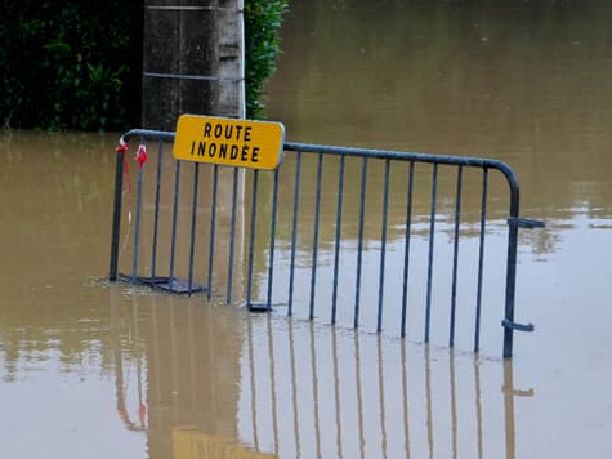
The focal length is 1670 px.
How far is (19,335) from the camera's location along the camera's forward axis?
882 cm

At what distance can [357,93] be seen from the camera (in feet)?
66.7

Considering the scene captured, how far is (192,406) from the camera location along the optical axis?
305 inches

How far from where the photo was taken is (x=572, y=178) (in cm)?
1386

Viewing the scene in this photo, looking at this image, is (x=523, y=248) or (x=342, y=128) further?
(x=342, y=128)

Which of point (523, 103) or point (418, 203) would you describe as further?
point (523, 103)

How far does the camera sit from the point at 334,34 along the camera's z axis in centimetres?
3146

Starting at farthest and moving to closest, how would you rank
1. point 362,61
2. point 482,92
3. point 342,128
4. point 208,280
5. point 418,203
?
point 362,61
point 482,92
point 342,128
point 418,203
point 208,280

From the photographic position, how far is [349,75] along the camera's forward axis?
2277 cm

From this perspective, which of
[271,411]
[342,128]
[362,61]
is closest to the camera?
[271,411]

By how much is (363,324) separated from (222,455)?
7.45 ft

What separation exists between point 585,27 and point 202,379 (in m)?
25.8

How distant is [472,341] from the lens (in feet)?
28.9

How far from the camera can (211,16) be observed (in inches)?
575

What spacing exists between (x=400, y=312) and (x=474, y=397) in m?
1.55

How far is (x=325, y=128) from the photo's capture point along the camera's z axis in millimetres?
16862

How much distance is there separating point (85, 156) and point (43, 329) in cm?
586

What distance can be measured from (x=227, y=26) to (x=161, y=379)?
707 cm

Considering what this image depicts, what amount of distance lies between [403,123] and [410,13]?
2183 centimetres

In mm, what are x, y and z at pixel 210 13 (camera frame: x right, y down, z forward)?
(-832, -1885, 14593)

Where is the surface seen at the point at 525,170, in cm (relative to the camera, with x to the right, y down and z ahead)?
(185, -50, 1421)

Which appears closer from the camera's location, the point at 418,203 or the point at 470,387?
the point at 470,387

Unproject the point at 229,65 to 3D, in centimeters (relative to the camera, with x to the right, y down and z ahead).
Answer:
(-67, -145, 1479)
